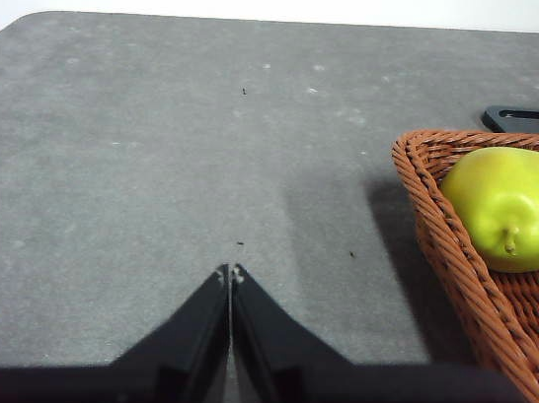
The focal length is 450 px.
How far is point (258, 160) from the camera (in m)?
0.385
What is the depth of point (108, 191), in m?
0.338
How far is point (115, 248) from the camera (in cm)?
28.9
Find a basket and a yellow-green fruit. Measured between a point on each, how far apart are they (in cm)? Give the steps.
Basket: pixel (496, 305), depth: about 18.3 cm
Yellow-green fruit: pixel (492, 185), depth: about 23.4 cm
Difference across the image: about 5.7 cm
Depth difference = 23.4 - 18.3 = 5.1 cm
Total distance = sqrt(difference across the image^2 + depth difference^2) = sqrt(5.7^2 + 5.1^2) = 7.6 cm
